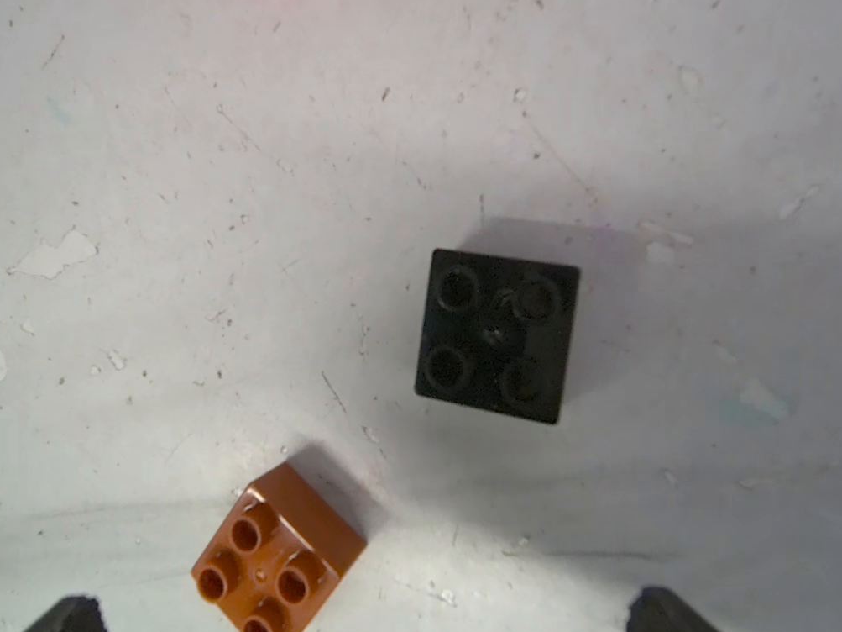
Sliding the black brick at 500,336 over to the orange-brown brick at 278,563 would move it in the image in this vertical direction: down.
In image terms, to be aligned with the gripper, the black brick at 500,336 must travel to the left.
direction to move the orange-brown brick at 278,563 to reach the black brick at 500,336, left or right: right
